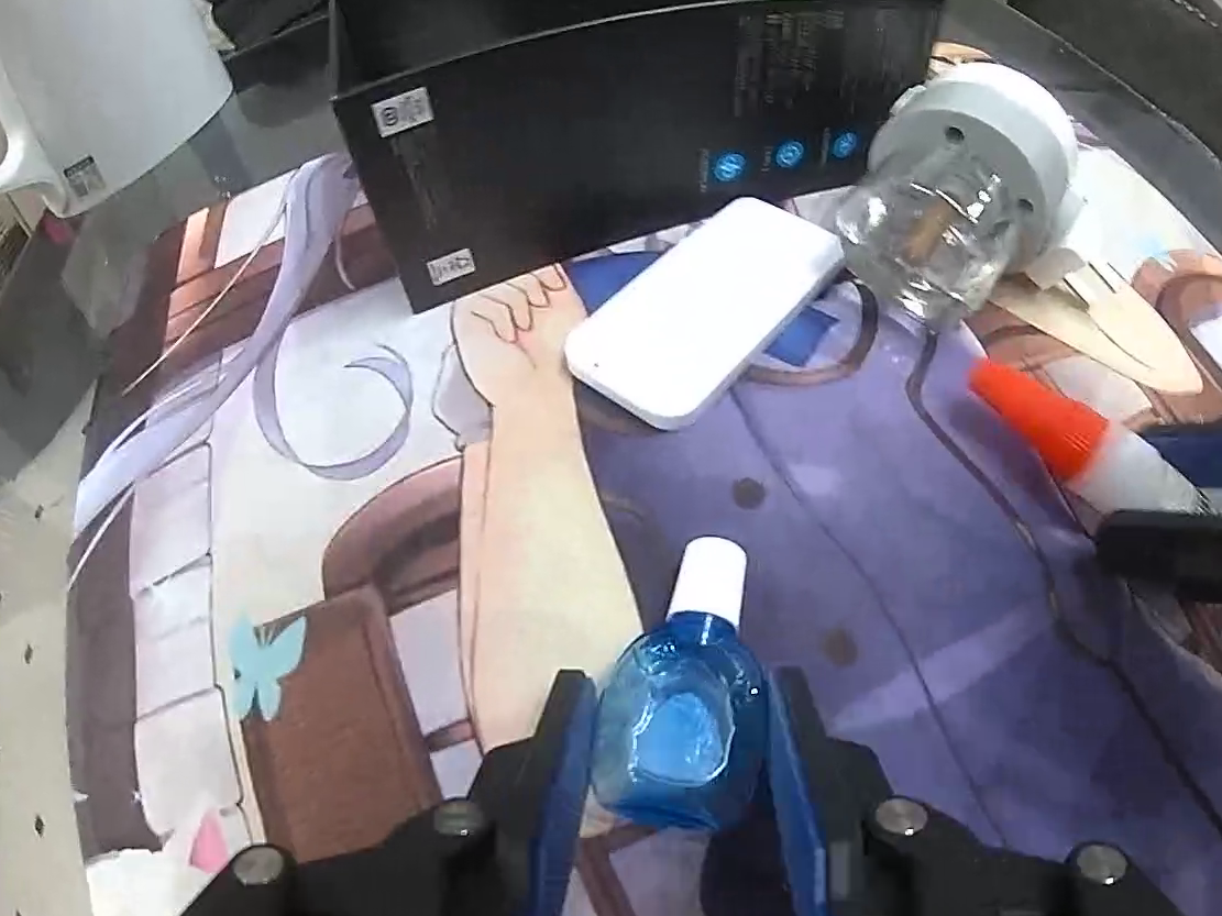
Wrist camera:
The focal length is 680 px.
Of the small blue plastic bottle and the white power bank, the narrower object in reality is the small blue plastic bottle.
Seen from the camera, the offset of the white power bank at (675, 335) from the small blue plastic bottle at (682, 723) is 0.1 centimetres left, 7.7 centimetres up and 5.7 centimetres forward.
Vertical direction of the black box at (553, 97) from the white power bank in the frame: up
